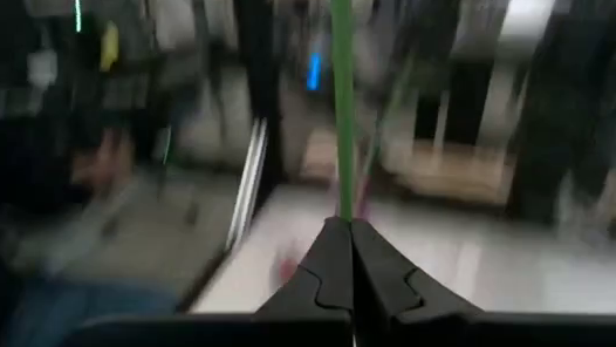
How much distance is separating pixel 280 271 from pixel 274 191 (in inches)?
7.31

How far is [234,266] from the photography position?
47.4 centimetres

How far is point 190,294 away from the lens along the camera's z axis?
439mm

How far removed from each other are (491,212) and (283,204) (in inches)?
11.52

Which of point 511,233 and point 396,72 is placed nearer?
point 511,233

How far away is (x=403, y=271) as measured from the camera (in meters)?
0.071

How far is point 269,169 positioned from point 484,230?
0.313 m

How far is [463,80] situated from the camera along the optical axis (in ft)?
2.564

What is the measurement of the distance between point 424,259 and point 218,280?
0.252 m

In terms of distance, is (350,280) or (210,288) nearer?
(350,280)

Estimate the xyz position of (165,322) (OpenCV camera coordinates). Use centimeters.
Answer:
(-1.3, 1.4, 3.5)

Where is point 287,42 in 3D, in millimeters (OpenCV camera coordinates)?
(-26, -165, 476)

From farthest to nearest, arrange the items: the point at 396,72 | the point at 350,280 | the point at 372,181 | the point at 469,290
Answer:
the point at 396,72, the point at 372,181, the point at 469,290, the point at 350,280

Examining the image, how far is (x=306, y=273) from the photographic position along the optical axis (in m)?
0.070

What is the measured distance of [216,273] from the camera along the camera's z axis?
466 millimetres

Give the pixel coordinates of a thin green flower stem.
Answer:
(341, 99)

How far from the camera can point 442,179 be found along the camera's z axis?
0.575 metres

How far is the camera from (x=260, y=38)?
0.459 meters
